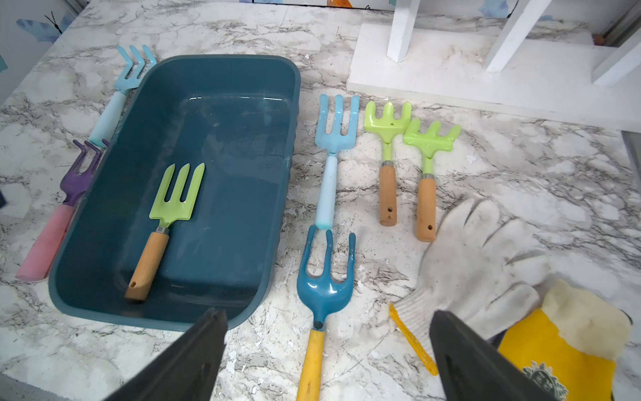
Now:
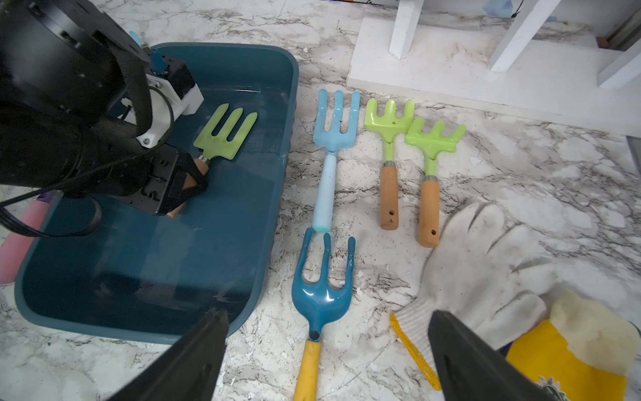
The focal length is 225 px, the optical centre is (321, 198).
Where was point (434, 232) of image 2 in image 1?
[430, 227]
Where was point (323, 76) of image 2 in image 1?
[323, 81]
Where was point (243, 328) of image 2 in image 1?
[252, 320]
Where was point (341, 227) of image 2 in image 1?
[343, 224]
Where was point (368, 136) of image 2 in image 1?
[367, 138]
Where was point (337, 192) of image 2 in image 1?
[338, 192]
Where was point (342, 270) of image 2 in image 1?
[344, 264]
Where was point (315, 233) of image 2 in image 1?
[318, 230]
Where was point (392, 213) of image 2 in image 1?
[390, 209]
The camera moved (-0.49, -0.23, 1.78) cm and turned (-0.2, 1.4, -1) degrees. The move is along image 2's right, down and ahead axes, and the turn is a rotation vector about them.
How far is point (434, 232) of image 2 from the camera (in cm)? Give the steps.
Match in image 1: (430, 227)
Lens distortion: small
Corrected for the turn = (430, 227) rotated by (0.2, -1.4, 1) degrees = (423, 228)
Disparity in x = 423 - 434 = -11 px
Pixels from centre = 423 - 321 = 102 px
Depth = (focal length · move right - pixels from centre · move ahead) / disparity = (225 · (-0.49) - 102 · 1.78) / (-11) = (-110.25 - 181.56) / (-11) = -291.81 / (-11) = 26.5 cm
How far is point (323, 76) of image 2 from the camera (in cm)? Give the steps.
Match in image 1: (323, 81)
Lens distortion: small, but non-square pixels can throw off triangulation
Estimated depth ≈ 39.3 cm
